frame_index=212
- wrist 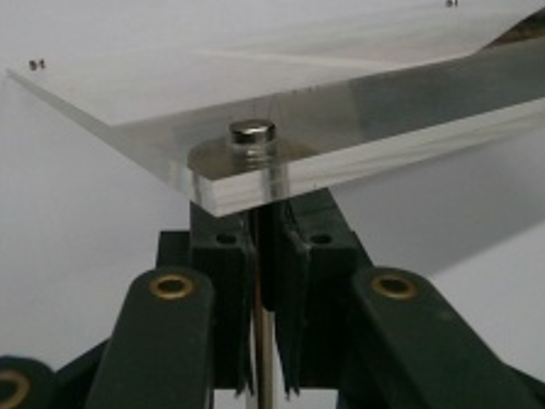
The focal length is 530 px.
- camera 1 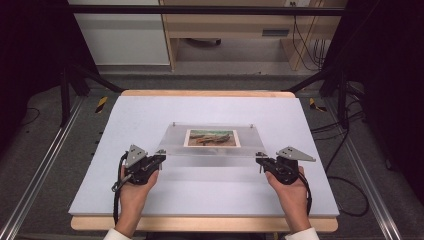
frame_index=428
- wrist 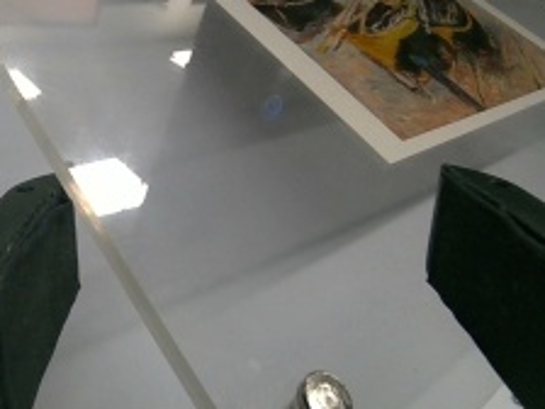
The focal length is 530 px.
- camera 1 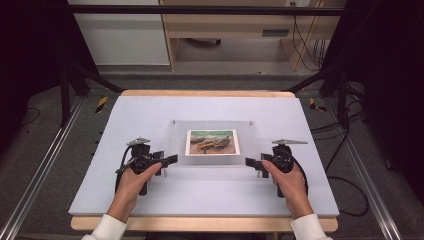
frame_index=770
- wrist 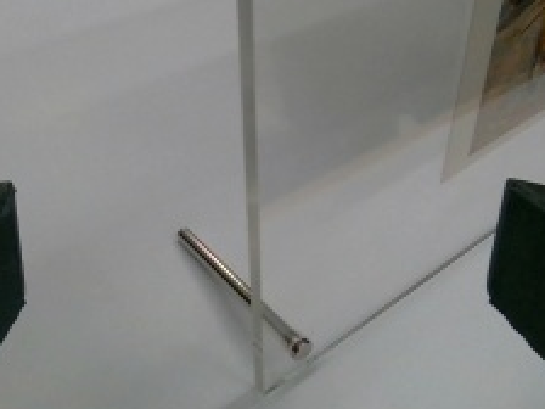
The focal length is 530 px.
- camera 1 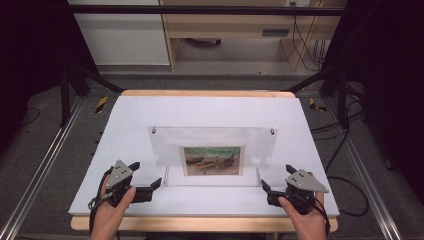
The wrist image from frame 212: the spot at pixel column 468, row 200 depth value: 26.6 centimetres.
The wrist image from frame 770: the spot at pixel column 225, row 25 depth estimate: 32.4 centimetres.
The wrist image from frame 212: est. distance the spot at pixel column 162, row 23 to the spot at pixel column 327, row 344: 29.3 centimetres.
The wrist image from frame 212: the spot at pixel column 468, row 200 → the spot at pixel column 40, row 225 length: 19.5 centimetres.
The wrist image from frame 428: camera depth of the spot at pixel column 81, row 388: 12.1 centimetres.
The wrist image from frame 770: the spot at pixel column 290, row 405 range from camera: 17.5 centimetres.
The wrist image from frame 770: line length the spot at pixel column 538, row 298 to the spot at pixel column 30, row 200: 19.0 centimetres.
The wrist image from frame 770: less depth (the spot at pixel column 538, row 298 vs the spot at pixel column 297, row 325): The spot at pixel column 538, row 298.
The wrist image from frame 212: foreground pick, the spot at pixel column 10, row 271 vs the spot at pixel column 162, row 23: The spot at pixel column 10, row 271.
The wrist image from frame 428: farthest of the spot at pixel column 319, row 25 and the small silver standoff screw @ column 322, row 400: The spot at pixel column 319, row 25.
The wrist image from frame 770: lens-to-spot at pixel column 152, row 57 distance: 29.3 centimetres.
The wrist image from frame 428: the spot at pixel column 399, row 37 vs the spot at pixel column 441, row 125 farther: The spot at pixel column 399, row 37.
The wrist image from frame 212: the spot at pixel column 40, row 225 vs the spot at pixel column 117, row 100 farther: The spot at pixel column 117, row 100.
